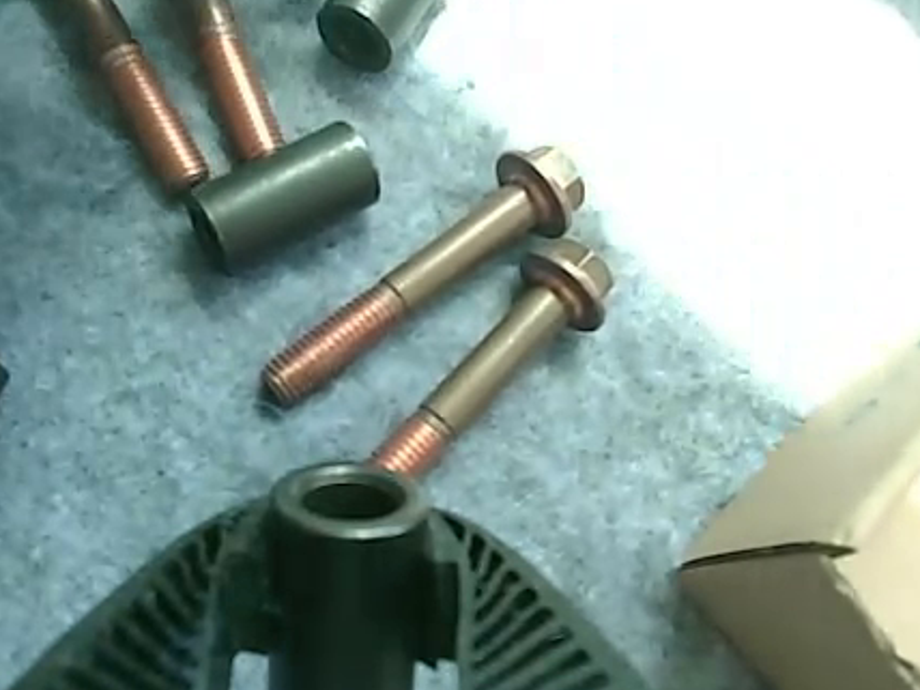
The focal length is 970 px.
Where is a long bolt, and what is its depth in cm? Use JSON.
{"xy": [540, 188], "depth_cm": 19.2}
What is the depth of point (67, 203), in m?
0.186
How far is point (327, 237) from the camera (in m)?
0.194
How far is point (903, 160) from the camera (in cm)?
22.8
